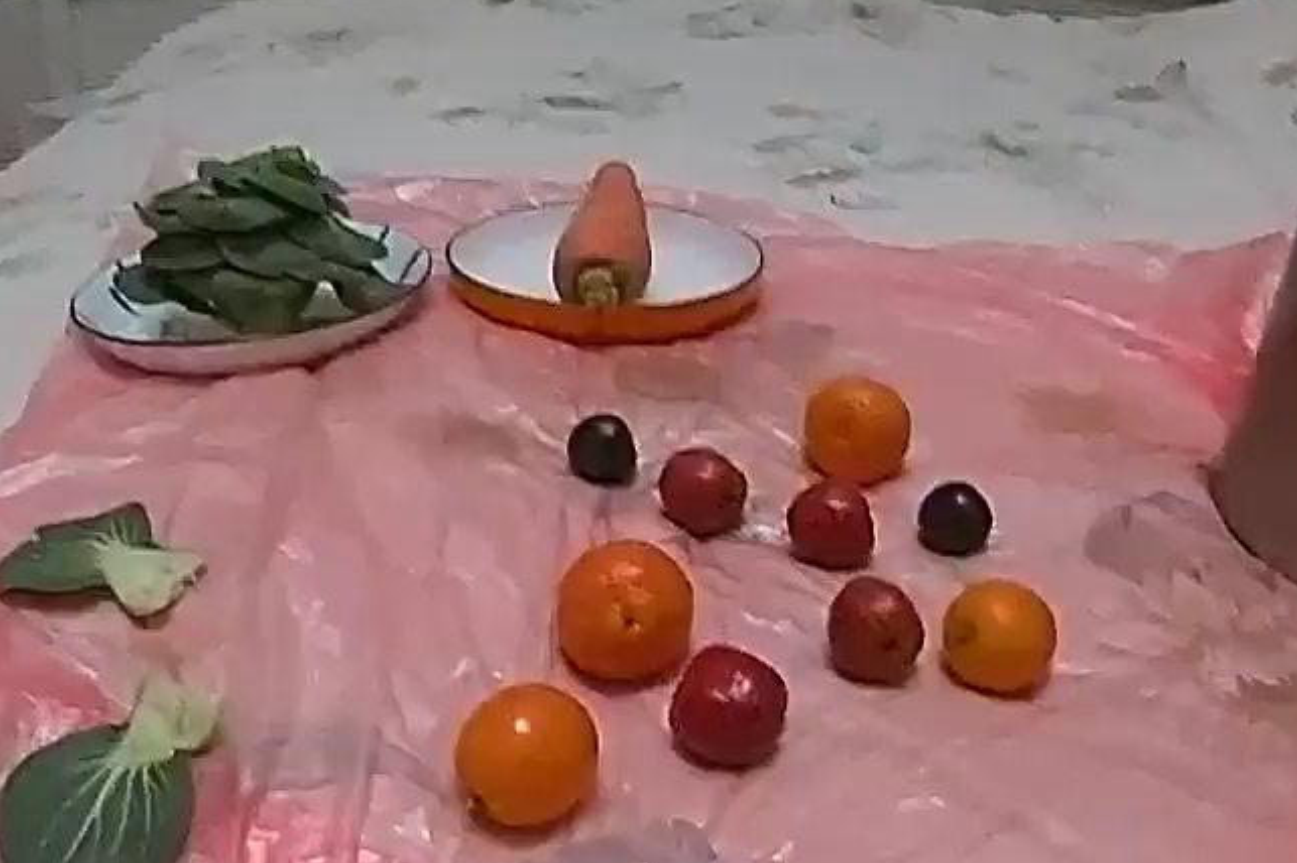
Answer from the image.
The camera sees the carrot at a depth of 24 inches.
